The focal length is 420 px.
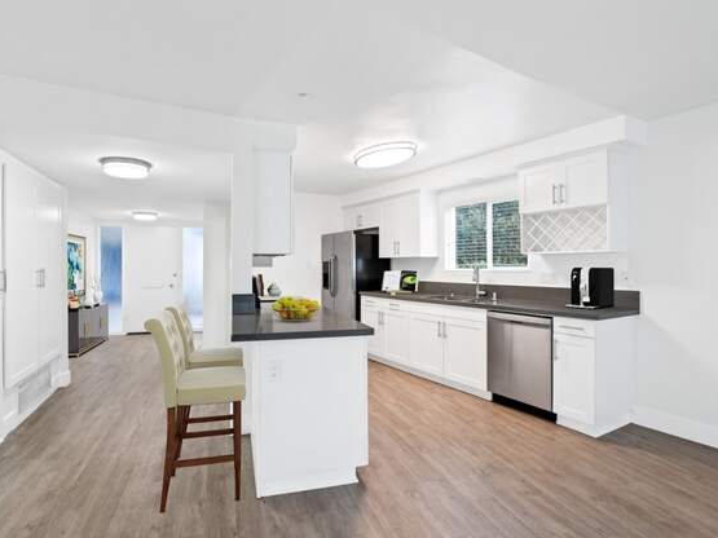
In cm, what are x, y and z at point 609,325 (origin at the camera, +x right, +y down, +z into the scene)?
(194, 44, 334)

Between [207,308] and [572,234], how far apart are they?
13.9 feet

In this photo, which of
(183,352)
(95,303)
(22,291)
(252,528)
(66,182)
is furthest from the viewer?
(95,303)

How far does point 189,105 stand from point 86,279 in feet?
18.9

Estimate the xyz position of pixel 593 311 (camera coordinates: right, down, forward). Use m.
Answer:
(1.80, 0.33, 3.33)

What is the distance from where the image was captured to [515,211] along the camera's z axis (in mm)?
4668

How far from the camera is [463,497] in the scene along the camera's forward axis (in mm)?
2351

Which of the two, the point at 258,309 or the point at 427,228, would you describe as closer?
the point at 258,309

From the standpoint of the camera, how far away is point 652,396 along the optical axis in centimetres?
347

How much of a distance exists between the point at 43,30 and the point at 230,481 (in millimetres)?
2575

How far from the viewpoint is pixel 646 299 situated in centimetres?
353

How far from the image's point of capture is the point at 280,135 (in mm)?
3213

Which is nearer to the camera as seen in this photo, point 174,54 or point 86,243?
point 174,54

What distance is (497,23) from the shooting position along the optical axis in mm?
1959

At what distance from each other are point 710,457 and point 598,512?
52.6 inches

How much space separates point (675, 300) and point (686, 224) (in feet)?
1.93

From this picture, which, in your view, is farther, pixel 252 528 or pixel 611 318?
pixel 611 318

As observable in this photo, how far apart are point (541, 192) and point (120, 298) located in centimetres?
725

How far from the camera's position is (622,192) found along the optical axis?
3605 mm

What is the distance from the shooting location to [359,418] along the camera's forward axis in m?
2.45

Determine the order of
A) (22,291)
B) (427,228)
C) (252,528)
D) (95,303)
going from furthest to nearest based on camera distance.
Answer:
(95,303), (427,228), (22,291), (252,528)

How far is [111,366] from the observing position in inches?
201

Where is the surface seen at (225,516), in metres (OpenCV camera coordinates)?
(-0.68, 1.27, 2.09)
